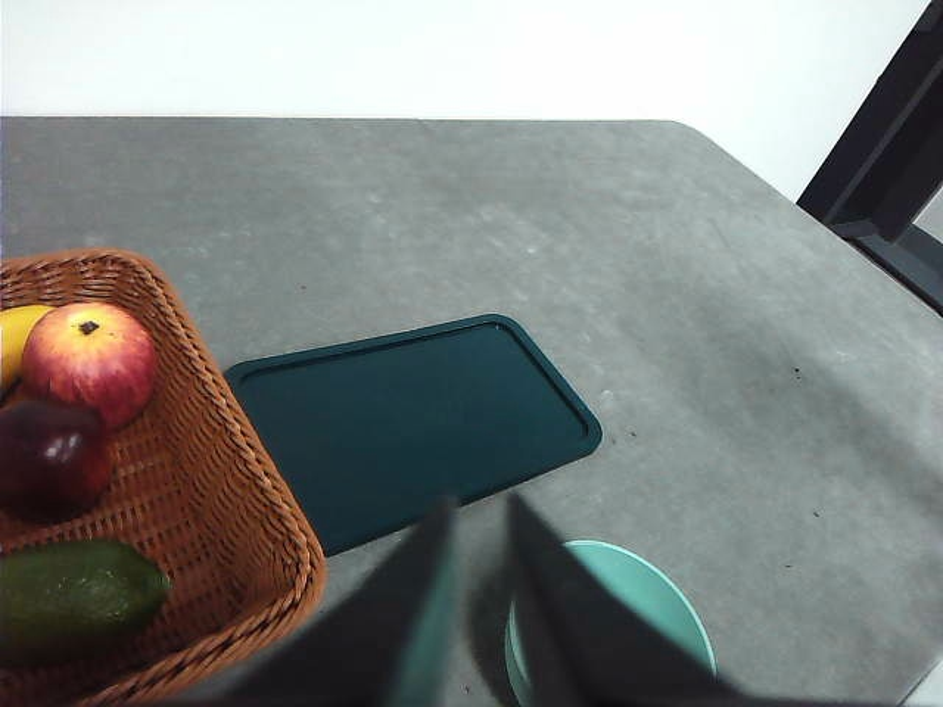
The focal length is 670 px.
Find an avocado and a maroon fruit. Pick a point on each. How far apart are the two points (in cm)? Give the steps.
Avocado: pixel (75, 592), depth ≈ 29.5 cm
Maroon fruit: pixel (52, 457), depth ≈ 33.4 cm
Offset in the image plane ≈ 6.4 cm
Depth offset = 33.4 - 29.5 = 3.9 cm
Distance = √(offset in the image plane² + depth offset²) = √(6.4² + 3.9²) = 7.5 cm
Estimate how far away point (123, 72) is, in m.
0.643
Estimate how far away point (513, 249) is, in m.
0.711
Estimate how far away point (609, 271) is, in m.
0.736
